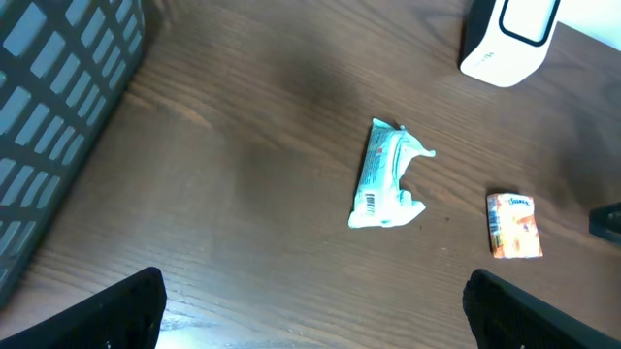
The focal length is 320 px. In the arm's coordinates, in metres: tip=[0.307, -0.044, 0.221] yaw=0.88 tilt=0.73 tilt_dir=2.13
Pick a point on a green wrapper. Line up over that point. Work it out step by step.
Green wrapper: at (387, 179)
Where the gripper would land: (248, 259)
Error right in the image ≈ 0.136 m
Error up in the image ≈ 0.083 m
Image right, in the arm's axes = (cos(yaw), sin(yaw)) = (cos(0.88), sin(0.88)) = (0.637, 0.771)
Image up, in the arm's axes = (-sin(yaw), cos(yaw)) = (-0.771, 0.637)
Move = error right × image right + error up × image up = 0.136 × (0.637, 0.771) + 0.083 × (-0.771, 0.637) = (0.023, 0.158) m
Target = tip + move = (0.307, -0.044) + (0.023, 0.158) = (0.330, 0.114) m
Length of the move = √(0.023² + 0.158²) = 0.160 m
Lined up before moving (within 0.02 m)? 0.160 ≥ 0.02, so no
